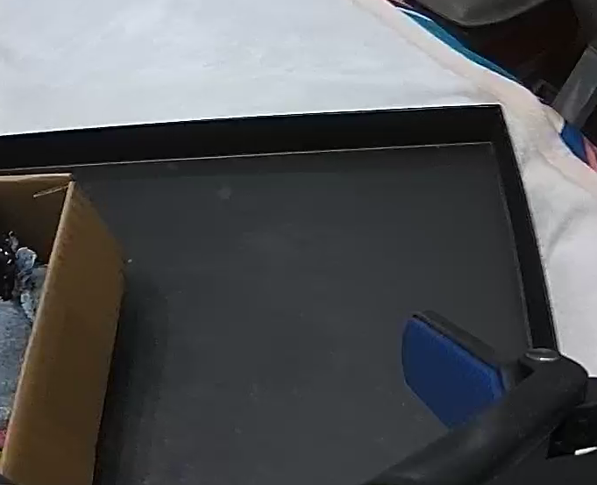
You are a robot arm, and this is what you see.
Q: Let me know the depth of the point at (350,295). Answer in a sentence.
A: The camera is separated from the point at (350,295) by 15.4 inches.
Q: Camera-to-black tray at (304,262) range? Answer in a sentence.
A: The estimated depth of the black tray at (304,262) from the camera is 15.9 inches.
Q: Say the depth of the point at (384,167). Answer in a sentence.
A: Along the camera's viewing axis, the point at (384,167) is 17.4 inches out.
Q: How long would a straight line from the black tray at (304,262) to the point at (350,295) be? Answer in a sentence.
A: The real-world distance between the black tray at (304,262) and the point at (350,295) is approximately 1.4 inches.
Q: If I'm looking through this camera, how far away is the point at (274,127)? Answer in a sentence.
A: The point at (274,127) appears at a camera distance of 17.2 inches.
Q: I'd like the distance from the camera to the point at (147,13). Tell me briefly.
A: The point at (147,13) is at a depth of 23.2 inches.
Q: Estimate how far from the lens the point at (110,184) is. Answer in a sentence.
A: From the viewpoint of this photo, the point at (110,184) is 17.8 inches away.
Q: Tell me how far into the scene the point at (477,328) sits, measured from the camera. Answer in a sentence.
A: The camera sees the point at (477,328) at a depth of 14.6 inches.
